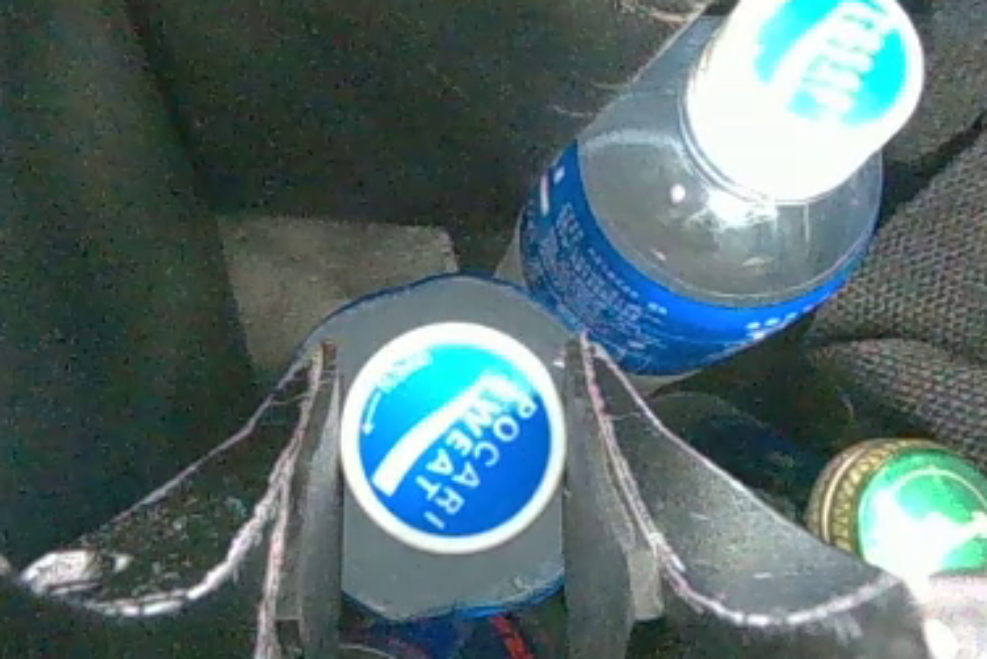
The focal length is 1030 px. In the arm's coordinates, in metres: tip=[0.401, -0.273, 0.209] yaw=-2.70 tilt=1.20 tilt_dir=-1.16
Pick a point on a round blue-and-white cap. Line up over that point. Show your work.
Round blue-and-white cap: at (450, 439)
Where the gripper would land: (462, 371)
Gap right in the image: about -0.002 m
Gap up in the image: about -0.012 m
Image right, in the arm's axes = (cos(yaw), sin(yaw)) = (cos(-2.70), sin(-2.70)) = (-0.904, -0.427)
Image up, in the arm's axes = (-sin(yaw), cos(yaw)) = (0.427, -0.904)
Move = gap right * image right + gap up * image up = -0.002 * (-0.904, -0.427) + (-0.012) * (0.427, -0.904) = (-0.003, 0.012) m
New position = tip + move = (0.401, -0.273) + (-0.003, 0.012) = (0.398, -0.261) m
Distance to move = sqrt((-0.003)^2 + 0.012^2) = 0.012 m
Lined up before moving (within 0.02 m)? 0.012 < 0.02, so yes
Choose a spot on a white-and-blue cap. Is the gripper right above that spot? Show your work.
White-and-blue cap: at (815, 77)
Where the gripper would land: (462, 371)
Gap right in the image: about 0.048 m
Gap up in the image: about 0.038 m
Image right, in the arm's axes = (cos(yaw), sin(yaw)) = (cos(-2.70), sin(-2.70)) = (-0.904, -0.427)
Image up, in the arm's axes = (-sin(yaw), cos(yaw)) = (0.427, -0.904)
Move = gap right * image right + gap up * image up = 0.048 * (-0.904, -0.427) + 0.038 * (0.427, -0.904) = (-0.027, -0.055) m
New position = tip + move = (0.401, -0.273) + (-0.027, -0.055) = (0.374, -0.328) m
Distance to move = sqrt((-0.027)^2 + (-0.055)^2) = 0.061 m
Lined up (within 0.02 m)? 0.061 >= 0.02, so no
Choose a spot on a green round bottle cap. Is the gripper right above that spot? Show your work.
Green round bottle cap: at (912, 510)
Where the gripper would land: (462, 371)
Gap right in the image: about 0.068 m
Gap up in the image: about -0.020 m
Image right, in the arm's axes = (cos(yaw), sin(yaw)) = (cos(-2.70), sin(-2.70)) = (-0.904, -0.427)
Image up, in the arm's axes = (-sin(yaw), cos(yaw)) = (0.427, -0.904)
Move = gap right * image right + gap up * image up = 0.068 * (-0.904, -0.427) + (-0.020) * (0.427, -0.904) = (-0.070, -0.011) m
New position = tip + move = (0.401, -0.273) + (-0.070, -0.011) = (0.331, -0.284) m
Distance to move = sqrt((-0.070)^2 + (-0.011)^2) = 0.071 m
Lined up (within 0.02 m)? 0.071 >= 0.02, so no
